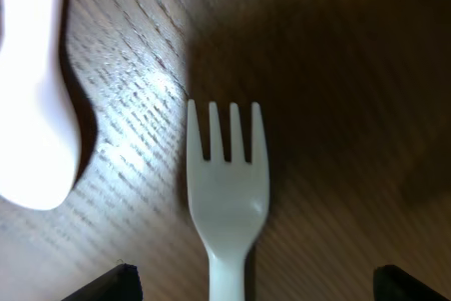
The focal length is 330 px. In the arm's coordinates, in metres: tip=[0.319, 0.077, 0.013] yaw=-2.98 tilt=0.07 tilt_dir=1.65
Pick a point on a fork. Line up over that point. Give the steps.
Fork: pixel (227, 185)
Going straight down, the gripper lands at: (250, 234)
Offset right in the picture: about -0.007 m
Offset up in the picture: about 0.018 m
Picture right, in the arm's axes = (cos(yaw), sin(yaw)) = (cos(-2.98), sin(-2.98)) = (-0.987, -0.161)
Picture up, in the arm's axes = (-sin(yaw), cos(yaw)) = (0.161, -0.987)
Move = offset right * picture right + offset up * picture up = -0.007 * (-0.987, -0.161) + 0.018 * (0.161, -0.987) = (0.010, -0.017) m
Goal = tip + move = (0.319, 0.077) + (0.010, -0.017) = (0.329, 0.060) m
Distance to move = sqrt(0.010^2 + (-0.017)^2) = 0.01972 m
Lined up already (within 0.02 m)? 0.01972 < 0.02, so yes
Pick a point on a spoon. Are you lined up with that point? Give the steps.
Spoon: pixel (15, 117)
Going straight down, the gripper lands at: (250, 234)
Offset right in the picture: about -0.068 m
Offset up in the picture: about 0.042 m
Picture right, in the arm's axes = (cos(yaw), sin(yaw)) = (cos(-2.98), sin(-2.98)) = (-0.987, -0.161)
Picture up, in the arm's axes = (-sin(yaw), cos(yaw)) = (0.161, -0.987)
Move = offset right * picture right + offset up * picture up = -0.068 * (-0.987, -0.161) + 0.042 * (0.161, -0.987) = (0.074, -0.031) m
Goal = tip + move = (0.319, 0.077) + (0.074, -0.031) = (0.393, 0.046) m
Distance to move = sqrt(0.074^2 + (-0.031)^2) = 0.080 m
Lined up (within 0.02 m)? 0.080 >= 0.02, so no
